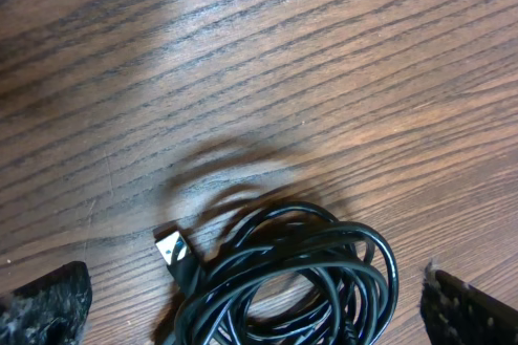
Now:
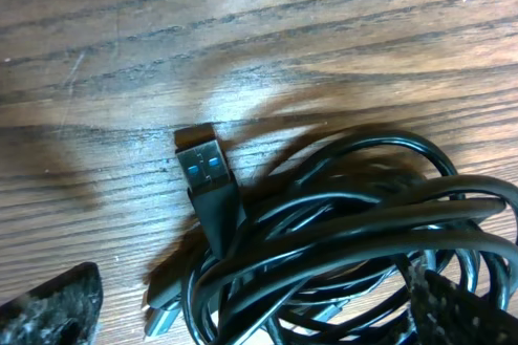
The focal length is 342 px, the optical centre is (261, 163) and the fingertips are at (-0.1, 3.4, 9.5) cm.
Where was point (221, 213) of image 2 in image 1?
[189, 275]
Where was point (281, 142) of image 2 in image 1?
[221, 222]
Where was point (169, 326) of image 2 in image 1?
out of view
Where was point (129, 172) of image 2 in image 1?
[129, 260]
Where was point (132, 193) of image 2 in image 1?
[133, 273]
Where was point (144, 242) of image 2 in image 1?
[146, 307]
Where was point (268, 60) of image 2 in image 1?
[199, 180]
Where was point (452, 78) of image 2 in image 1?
[318, 162]
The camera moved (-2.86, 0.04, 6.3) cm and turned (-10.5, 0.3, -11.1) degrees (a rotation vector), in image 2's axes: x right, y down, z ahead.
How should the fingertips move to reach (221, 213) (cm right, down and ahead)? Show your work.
In image 1: (189, 275)
Lens distortion: small
With the camera's turn undone = (189, 275) rotated by (10.5, -0.3, 11.1) degrees = (176, 194)
Parallax in x = 176 - 221 = -45 px
Pixels from centre = 176 - 261 = -85 px
Depth = (focal length * move right - pixels from centre * move ahead) / parallax = (342 * (-2.86) - (-85) * 6.3) / (-45) = (-978.12 - (-535.5)) / (-45) = -442.62 / (-45) = 9.8 cm
Right of the camera = (x - centre x) * depth / focal length = (221 - 261) * 9.8 / 342 = -1.1 cm
Down from the camera = (y - centre y) * depth / focal length = (213 - 163) * 9.8 / 342 = 1.4 cm
From the fingertips = (right, down, depth) - fingertips = (-1.1, 1.4, 9.8) - (-0.1, 3.4, 9.5) = (-1.0, -2.0, 0.3) cm
Between the fingers? maybe
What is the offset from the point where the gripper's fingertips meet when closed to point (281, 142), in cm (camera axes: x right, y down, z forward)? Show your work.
In image 1: (221, 222)
Lens distortion: small
With the camera's turn undone = (221, 222) rotated by (10.5, -0.3, 11.1) degrees = (215, 150)
Parallax in x = 215 - 281 = -66 px
Pixels from centre = 215 - 261 = -46 px
Depth = (focal length * move right - pixels from centre * move ahead) / parallax = (342 * (-2.86) - (-46) * 6.3) / (-66) = (-978.12 - (-289.8)) / (-66) = -688.32 / (-66) = 10.4 cm
Right of the camera = (x - centre x) * depth / focal length = (281 - 261) * 10.4 / 342 = 0.6 cm
Down from the camera = (y - centre y) * depth / focal length = (142 - 163) * 10.4 / 342 = -0.6 cm
From the fingertips = (right, down, depth) - fingertips = (0.6, -0.6, 10.4) - (-0.1, 3.4, 9.5) = (0.7, -4.0, 0.9) cm
Between the fingers? no
